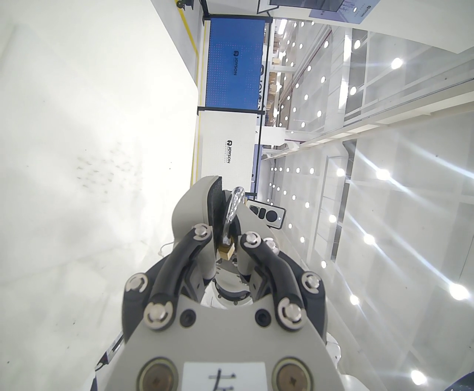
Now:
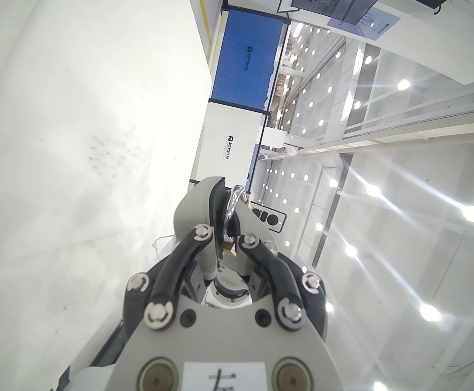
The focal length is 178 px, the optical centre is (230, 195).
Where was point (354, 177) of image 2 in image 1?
[363, 162]
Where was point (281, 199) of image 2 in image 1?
[290, 196]
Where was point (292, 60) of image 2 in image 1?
[281, 57]
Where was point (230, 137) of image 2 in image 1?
[229, 142]
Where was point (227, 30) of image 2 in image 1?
[212, 38]
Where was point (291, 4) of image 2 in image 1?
[270, 3]
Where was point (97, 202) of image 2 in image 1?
[90, 219]
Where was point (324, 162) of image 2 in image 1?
[328, 153]
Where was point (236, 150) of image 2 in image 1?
[236, 153]
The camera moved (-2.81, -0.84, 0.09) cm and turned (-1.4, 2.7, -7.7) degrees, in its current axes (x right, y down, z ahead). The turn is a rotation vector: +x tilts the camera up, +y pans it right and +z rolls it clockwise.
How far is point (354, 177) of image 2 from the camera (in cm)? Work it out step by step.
In image 1: (363, 162)
Lens distortion: small
Corrected for the turn = (363, 162) rotated by (1.4, -2.7, 7.7) degrees = (354, 176)
Shift in y = 176 - 177 = -1 px, too small to triangulate
Depth ≈ 418.0 cm
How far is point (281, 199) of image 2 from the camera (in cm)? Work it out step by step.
In image 1: (290, 196)
Lens distortion: small
Corrected for the turn = (290, 196) rotated by (1.4, -2.7, 7.7) degrees = (280, 199)
Shift in x = 280 - 281 = -1 px, too small to triangulate
Depth ≈ 683.3 cm
